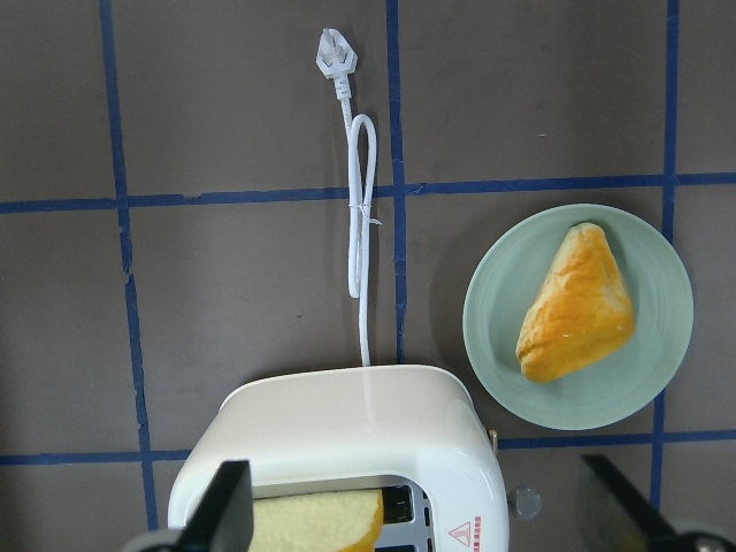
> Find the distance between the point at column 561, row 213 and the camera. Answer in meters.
0.456 m
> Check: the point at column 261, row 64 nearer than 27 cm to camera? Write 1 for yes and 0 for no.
0
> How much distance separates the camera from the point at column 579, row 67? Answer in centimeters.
45.4 cm
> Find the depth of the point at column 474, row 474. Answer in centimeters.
33.5 cm
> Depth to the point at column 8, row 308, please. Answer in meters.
0.486 m
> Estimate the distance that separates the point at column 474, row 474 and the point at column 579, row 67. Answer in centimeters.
34.5 cm
